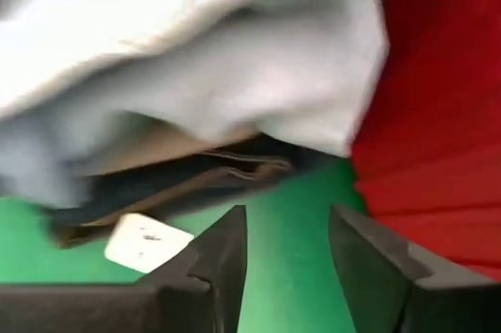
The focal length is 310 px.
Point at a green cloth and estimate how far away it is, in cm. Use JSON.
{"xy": [4, 250], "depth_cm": 20.4}
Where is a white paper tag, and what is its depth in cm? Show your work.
Position in the image: (145, 242)
Edge pixels: (138, 270), (158, 221)
Apparent size = sqrt((158 - 138)^2 + (270 - 221)^2) = 53 px
Actual size ≈ 3.8 cm
Depth = focal length * actual size / apparent size = 310 * 3.8 / 53 = 22.2 cm
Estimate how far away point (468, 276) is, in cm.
5.9
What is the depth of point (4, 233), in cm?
20.6
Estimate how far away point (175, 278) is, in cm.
5.8
